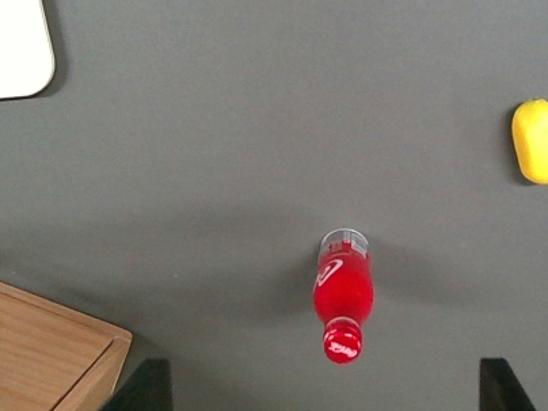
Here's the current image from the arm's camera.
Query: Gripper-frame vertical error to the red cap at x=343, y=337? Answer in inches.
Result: Down: 3.2in.
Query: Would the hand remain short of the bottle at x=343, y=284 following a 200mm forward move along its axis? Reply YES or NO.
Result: YES.
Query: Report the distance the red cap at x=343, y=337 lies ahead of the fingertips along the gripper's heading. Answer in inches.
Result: 8.3in.
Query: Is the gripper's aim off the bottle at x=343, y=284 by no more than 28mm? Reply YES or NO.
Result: NO.
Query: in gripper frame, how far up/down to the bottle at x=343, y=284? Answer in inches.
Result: Down: 2.4in.
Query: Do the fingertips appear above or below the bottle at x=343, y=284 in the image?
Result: Below.
